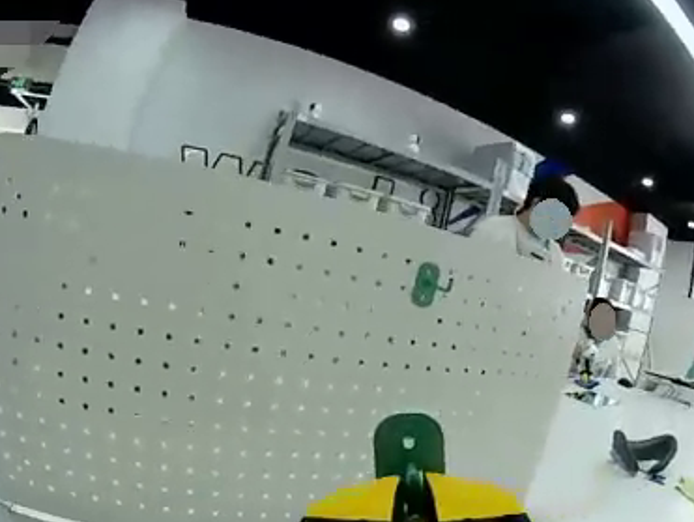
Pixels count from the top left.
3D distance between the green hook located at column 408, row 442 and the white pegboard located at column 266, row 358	0.23 metres.
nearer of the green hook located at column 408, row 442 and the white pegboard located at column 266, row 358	The green hook.
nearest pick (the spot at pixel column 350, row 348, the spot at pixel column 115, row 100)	The spot at pixel column 350, row 348.
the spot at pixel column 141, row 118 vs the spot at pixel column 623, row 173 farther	The spot at pixel column 623, row 173.
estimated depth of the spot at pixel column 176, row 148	2.46 metres.
